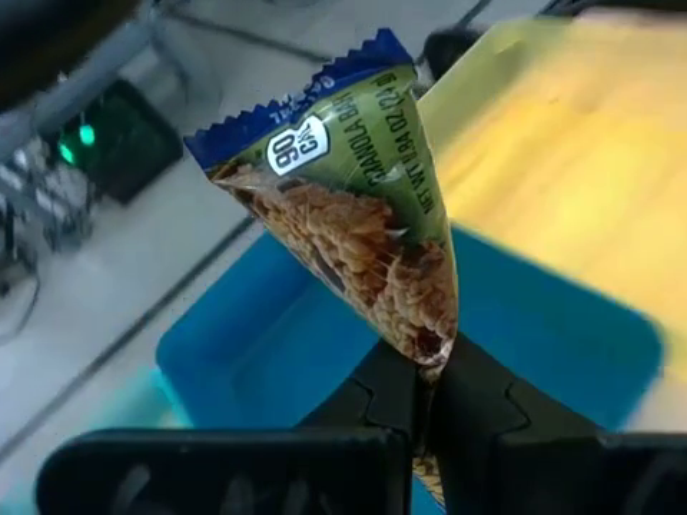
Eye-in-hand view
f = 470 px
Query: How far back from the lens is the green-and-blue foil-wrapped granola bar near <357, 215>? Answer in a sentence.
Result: Seen from the camera, the green-and-blue foil-wrapped granola bar near <357, 215> lies at a depth of 8.2 cm.
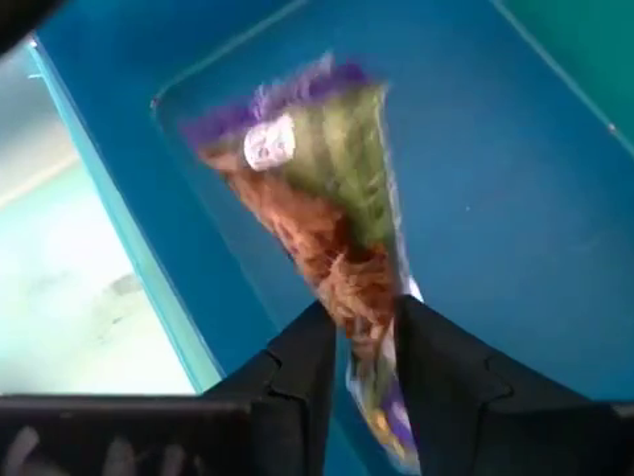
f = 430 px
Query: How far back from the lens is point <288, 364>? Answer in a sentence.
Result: Seen from the camera, point <288, 364> lies at a depth of 6.9 cm.
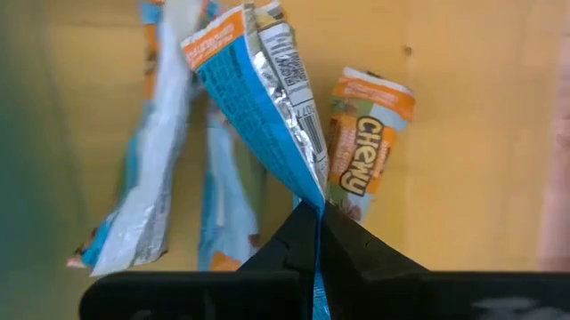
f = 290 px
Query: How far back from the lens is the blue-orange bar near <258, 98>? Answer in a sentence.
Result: Seen from the camera, the blue-orange bar near <258, 98> lies at a depth of 9.0 cm.
